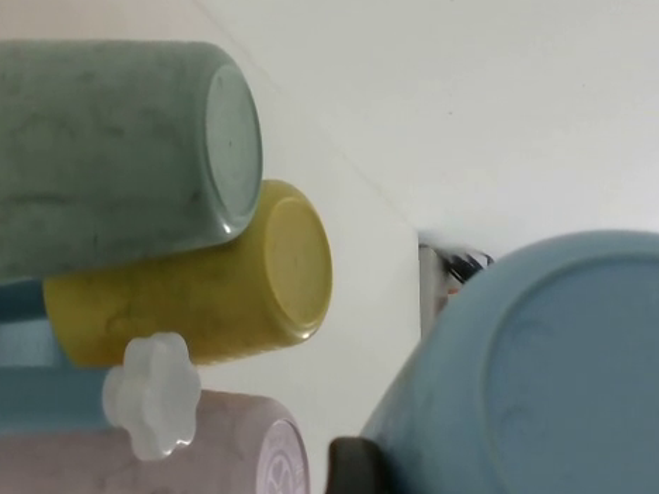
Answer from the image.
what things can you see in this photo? there are several cups in different colours, a white flower-shaped knob and a pale surface behind them.
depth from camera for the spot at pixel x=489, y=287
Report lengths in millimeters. 115 millimeters
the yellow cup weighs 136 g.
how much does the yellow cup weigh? the yellow cup weighs 136 g.
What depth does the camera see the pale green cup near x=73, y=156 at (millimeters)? 226 millimeters
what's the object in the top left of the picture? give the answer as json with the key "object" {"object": "pale green cup"}
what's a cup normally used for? it's normally used for holding drinks.
